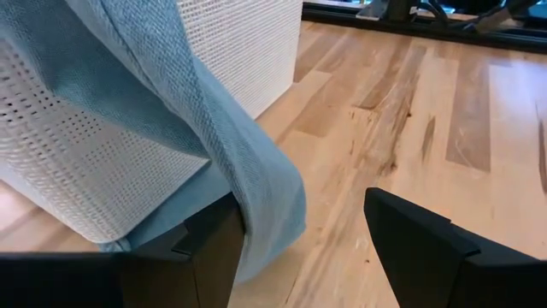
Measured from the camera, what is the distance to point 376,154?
320 millimetres

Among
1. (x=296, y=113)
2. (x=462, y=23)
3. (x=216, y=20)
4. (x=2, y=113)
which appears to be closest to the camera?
(x=2, y=113)

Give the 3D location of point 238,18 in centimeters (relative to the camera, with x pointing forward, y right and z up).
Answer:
(25.6, -3.5, 12.9)

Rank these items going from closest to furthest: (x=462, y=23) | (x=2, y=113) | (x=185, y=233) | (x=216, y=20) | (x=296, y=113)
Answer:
(x=185, y=233) < (x=2, y=113) < (x=216, y=20) < (x=296, y=113) < (x=462, y=23)

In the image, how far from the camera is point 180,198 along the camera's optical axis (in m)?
0.27

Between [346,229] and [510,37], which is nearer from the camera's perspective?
[346,229]

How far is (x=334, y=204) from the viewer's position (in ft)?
0.89

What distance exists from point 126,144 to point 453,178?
31.0cm

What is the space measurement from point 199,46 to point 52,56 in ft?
0.36

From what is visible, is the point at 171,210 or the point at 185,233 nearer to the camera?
the point at 185,233

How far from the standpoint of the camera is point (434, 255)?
0.213 feet

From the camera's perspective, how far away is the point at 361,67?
48.0 cm

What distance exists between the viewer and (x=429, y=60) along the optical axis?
497 millimetres

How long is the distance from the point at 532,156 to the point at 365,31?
0.42 metres

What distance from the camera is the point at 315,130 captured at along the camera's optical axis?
35.6cm

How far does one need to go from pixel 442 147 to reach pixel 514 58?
0.33 m

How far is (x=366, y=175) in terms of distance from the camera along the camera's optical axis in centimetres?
29.7

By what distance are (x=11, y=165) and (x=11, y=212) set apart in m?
0.16

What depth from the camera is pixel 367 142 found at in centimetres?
33.5

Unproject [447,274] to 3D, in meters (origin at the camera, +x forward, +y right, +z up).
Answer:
(0.061, 0.038, -0.026)

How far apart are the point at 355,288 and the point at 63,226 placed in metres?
0.28

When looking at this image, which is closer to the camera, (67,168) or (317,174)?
(67,168)

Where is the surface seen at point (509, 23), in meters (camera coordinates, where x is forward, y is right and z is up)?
(0.518, 0.442, 0.252)
